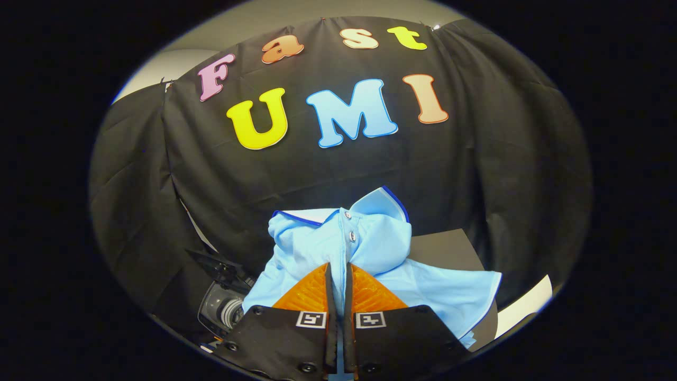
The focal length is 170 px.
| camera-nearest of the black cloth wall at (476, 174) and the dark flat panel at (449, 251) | dark flat panel |
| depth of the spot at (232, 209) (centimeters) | 79 |
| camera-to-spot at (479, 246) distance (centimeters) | 71 |
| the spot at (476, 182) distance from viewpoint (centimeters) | 71 |
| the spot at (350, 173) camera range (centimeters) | 78 |
